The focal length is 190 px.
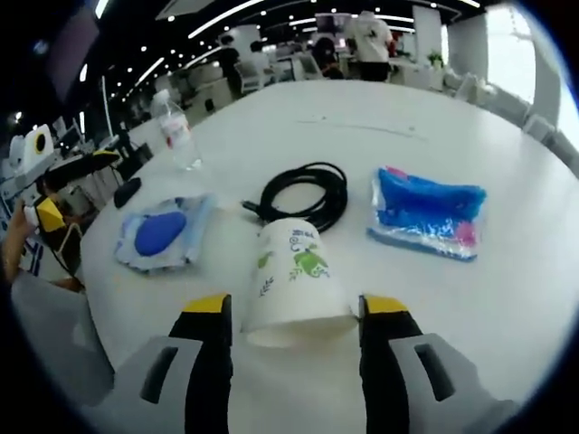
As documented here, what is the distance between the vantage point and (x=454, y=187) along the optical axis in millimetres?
142

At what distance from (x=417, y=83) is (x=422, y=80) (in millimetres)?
91

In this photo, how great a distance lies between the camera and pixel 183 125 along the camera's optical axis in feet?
0.946

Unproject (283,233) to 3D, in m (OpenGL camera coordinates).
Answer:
(-0.006, -0.013, -0.125)

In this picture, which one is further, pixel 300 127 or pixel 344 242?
pixel 300 127

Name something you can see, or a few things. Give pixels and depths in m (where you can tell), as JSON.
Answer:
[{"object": "round white table", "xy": [507, 299]}, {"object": "coiled black cable", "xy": [303, 198]}, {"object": "blue wipes pack", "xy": [426, 216], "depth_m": 0.161}, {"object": "white paper cup", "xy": [294, 281], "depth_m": 0.093}]

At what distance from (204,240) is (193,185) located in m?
0.141

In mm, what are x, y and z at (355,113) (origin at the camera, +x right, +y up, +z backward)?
(147, 238, -397)

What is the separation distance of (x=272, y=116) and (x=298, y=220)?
0.423 metres

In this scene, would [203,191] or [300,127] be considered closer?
[203,191]

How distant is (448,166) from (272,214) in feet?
0.899

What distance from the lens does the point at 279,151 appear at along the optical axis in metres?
0.318

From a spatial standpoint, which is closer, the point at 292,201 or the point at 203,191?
the point at 292,201

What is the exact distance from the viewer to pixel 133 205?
314 mm

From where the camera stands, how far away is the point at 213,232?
0.215 meters

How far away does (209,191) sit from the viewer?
0.908 feet

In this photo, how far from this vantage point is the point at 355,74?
1922mm

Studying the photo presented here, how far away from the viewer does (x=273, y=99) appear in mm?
610
